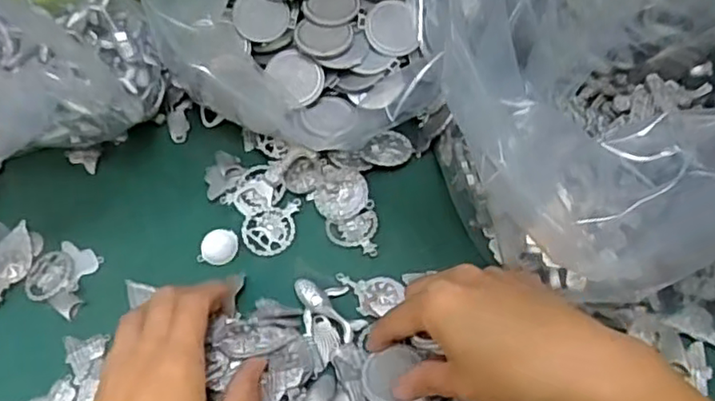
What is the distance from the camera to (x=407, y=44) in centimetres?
43.4

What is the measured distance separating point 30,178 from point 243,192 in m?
0.163

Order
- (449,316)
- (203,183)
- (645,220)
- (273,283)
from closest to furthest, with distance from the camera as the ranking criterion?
(449,316) → (645,220) → (273,283) → (203,183)

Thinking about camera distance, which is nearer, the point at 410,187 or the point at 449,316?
the point at 449,316

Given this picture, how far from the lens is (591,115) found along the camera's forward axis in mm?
395

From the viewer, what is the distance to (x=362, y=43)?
43.0 cm

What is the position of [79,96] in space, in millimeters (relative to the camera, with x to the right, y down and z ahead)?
(-189, -71, 431)

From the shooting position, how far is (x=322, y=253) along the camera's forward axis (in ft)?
1.365

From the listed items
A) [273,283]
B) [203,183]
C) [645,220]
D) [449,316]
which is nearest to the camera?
[449,316]

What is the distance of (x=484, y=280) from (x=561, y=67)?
190 millimetres

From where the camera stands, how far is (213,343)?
0.367m

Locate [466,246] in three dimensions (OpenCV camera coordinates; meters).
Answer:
(0.069, 0.029, 0.399)

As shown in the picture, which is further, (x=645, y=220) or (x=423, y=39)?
(x=423, y=39)

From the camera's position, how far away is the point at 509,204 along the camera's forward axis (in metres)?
0.400

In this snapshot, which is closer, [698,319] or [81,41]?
[698,319]

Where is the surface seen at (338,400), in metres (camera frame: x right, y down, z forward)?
(-0.010, 0.111, 0.351)

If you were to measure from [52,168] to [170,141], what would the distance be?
88mm

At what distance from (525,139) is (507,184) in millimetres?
31

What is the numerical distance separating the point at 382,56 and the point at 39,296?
0.276m

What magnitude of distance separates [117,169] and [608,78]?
34.8cm

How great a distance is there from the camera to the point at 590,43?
1.403 feet

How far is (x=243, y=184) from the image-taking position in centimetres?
44.4

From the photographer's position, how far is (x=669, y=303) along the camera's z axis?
0.371 m
